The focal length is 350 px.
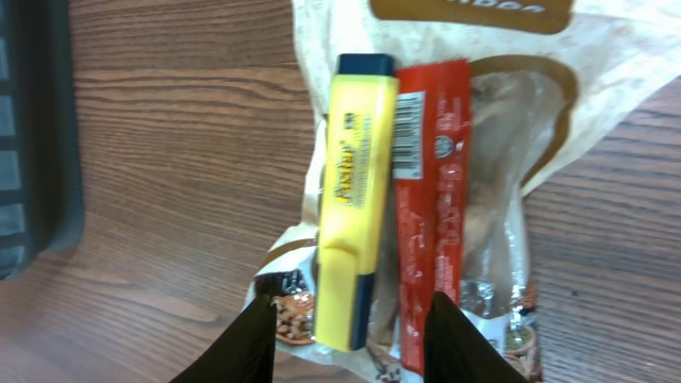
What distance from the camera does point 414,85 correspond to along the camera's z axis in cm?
12.6

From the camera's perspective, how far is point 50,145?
25.7cm

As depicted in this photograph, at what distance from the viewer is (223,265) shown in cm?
23.0

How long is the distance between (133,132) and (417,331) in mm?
235

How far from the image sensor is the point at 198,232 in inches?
9.27

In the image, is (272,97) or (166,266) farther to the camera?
(166,266)

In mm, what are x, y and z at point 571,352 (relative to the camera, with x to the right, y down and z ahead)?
(101, 71, 150)

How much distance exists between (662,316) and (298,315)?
0.154 metres

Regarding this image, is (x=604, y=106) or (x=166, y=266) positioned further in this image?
(x=166, y=266)

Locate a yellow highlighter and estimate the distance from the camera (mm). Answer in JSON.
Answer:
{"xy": [356, 192], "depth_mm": 134}

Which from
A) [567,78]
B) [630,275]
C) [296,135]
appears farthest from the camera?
[296,135]

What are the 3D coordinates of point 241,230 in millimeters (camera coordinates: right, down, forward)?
(-64, 24, 219)

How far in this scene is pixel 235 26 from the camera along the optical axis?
0.662 feet

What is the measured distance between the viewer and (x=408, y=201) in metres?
0.135

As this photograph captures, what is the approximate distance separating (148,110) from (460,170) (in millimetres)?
218

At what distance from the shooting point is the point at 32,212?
24.9 cm

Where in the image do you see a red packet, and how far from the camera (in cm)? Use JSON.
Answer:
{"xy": [432, 213], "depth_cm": 13.1}

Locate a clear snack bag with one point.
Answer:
[532, 127]

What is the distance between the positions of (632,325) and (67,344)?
1.431ft

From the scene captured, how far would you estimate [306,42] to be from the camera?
0.526 feet
